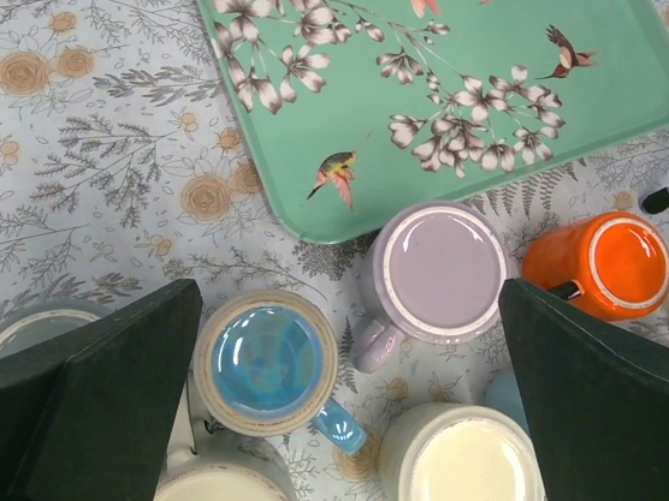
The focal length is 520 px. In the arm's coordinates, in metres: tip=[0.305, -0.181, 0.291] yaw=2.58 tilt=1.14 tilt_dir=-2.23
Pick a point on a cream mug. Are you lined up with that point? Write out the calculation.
Cream mug: pixel (455, 449)
Going straight down, the gripper lands at: (301, 318)
Error right in the image ≈ 0.104 m
Error up in the image ≈ -0.081 m
Image right, in the arm's axes = (cos(yaw), sin(yaw)) = (cos(2.58), sin(2.58)) = (-0.846, 0.533)
Image up, in the arm's axes = (-sin(yaw), cos(yaw)) = (-0.533, -0.846)
Move = error right × image right + error up × image up = 0.104 × (-0.846, 0.533) + (-0.081) × (-0.533, -0.846) = (-0.045, 0.124) m
New position = tip + move = (0.305, -0.181) + (-0.045, 0.124) = (0.260, -0.057) m
Length of the move = √((-0.045)² + 0.124²) = 0.132 m
Lined up (within 0.02 m)? 0.132 ≥ 0.02, so no
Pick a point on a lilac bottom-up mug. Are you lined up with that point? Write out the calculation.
Lilac bottom-up mug: pixel (438, 267)
Going straight down, the gripper lands at: (301, 318)
Error right in the image ≈ 0.097 m
Error up in the image ≈ 0.039 m
Image right, in the arm's axes = (cos(yaw), sin(yaw)) = (cos(2.58), sin(2.58)) = (-0.846, 0.533)
Image up, in the arm's axes = (-sin(yaw), cos(yaw)) = (-0.533, -0.846)
Move = error right × image right + error up × image up = 0.097 × (-0.846, 0.533) + 0.039 × (-0.533, -0.846) = (-0.103, 0.019) m
New position = tip + move = (0.305, -0.181) + (-0.103, 0.019) = (0.202, -0.162) m
Length of the move = √((-0.103)² + 0.019²) = 0.105 m
Lined up (within 0.02 m)? 0.105 ≥ 0.02, so no
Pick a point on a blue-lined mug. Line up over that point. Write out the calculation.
Blue-lined mug: pixel (264, 359)
Going straight down, the gripper lands at: (301, 318)
Error right in the image ≈ -0.021 m
Error up in the image ≈ -0.024 m
Image right, in the arm's axes = (cos(yaw), sin(yaw)) = (cos(2.58), sin(2.58)) = (-0.846, 0.533)
Image up, in the arm's axes = (-sin(yaw), cos(yaw)) = (-0.533, -0.846)
Move = error right × image right + error up × image up = -0.021 × (-0.846, 0.533) + (-0.024) × (-0.533, -0.846) = (0.031, 0.009) m
New position = tip + move = (0.305, -0.181) + (0.031, 0.009) = (0.336, -0.172) m
Length of the move = √(0.031² + 0.009²) = 0.032 m
Lined up already (within 0.02 m)? 0.032 ≥ 0.02, so no
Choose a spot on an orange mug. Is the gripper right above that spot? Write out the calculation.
Orange mug: pixel (597, 260)
Going straight down, the gripper lands at: (301, 318)
Error right in the image ≈ 0.223 m
Error up in the image ≈ 0.048 m
Image right, in the arm's axes = (cos(yaw), sin(yaw)) = (cos(2.58), sin(2.58)) = (-0.846, 0.533)
Image up, in the arm's axes = (-sin(yaw), cos(yaw)) = (-0.533, -0.846)
Move = error right × image right + error up × image up = 0.223 × (-0.846, 0.533) + 0.048 × (-0.533, -0.846) = (-0.214, 0.078) m
New position = tip + move = (0.305, -0.181) + (-0.214, 0.078) = (0.091, -0.103) m
Length of the move = √((-0.214)² + 0.078²) = 0.228 m
Lined up (within 0.02 m)? 0.228 ≥ 0.02, so no
